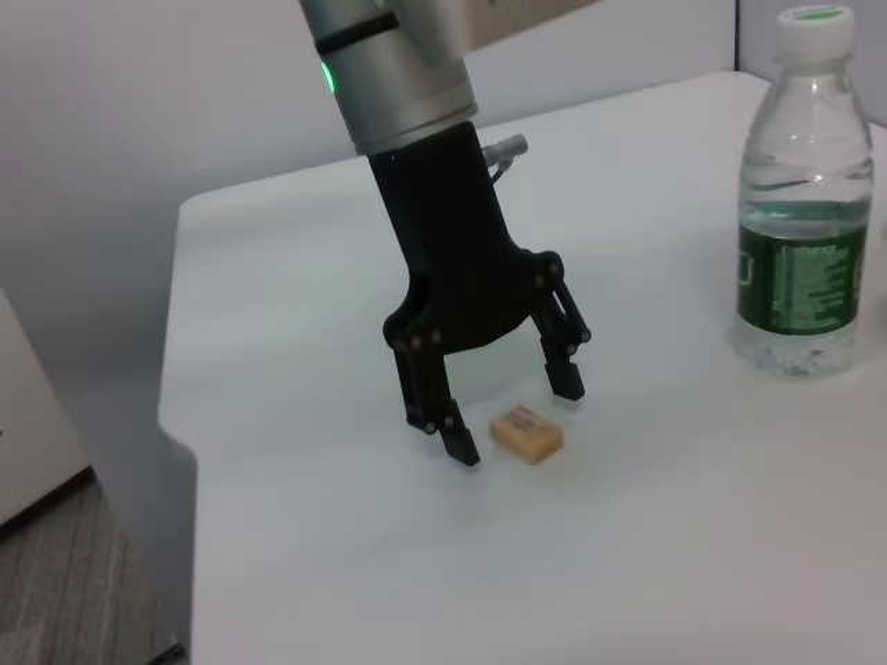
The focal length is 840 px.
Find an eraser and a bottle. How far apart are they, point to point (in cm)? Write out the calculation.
Eraser: pixel (527, 432), depth: about 42.1 cm
Bottle: pixel (805, 263), depth: about 41.3 cm
Gap in the image plane: about 15.9 cm
Depth gap = 42.1 - 41.3 = 0.8 cm
Total distance = sqrt(gap in the image plane^2 + depth gap^2) = sqrt(15.9^2 + 0.8^2) = 15.9 cm
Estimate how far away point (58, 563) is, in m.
1.508
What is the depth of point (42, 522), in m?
1.616
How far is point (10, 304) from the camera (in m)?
0.860
